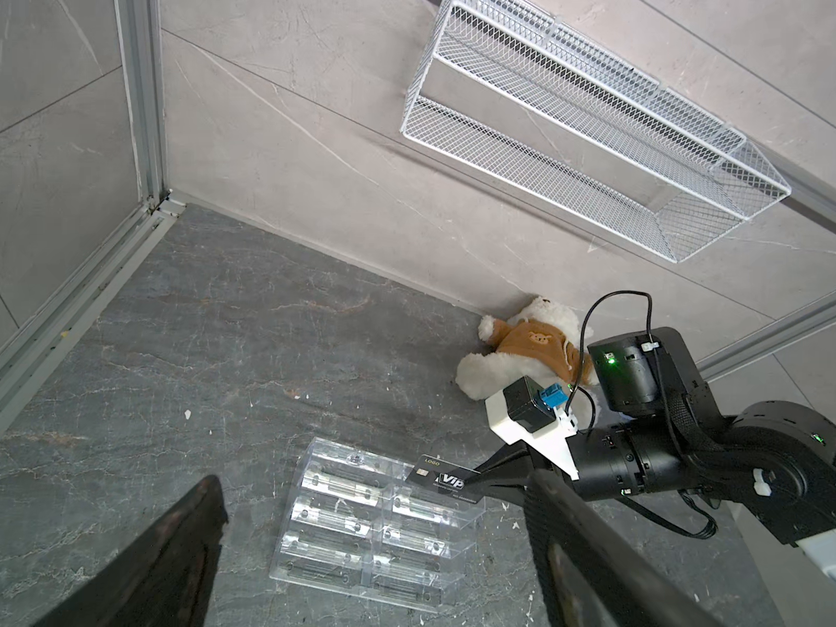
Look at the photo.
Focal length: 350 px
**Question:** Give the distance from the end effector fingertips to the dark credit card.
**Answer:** Close to 31.3 cm.

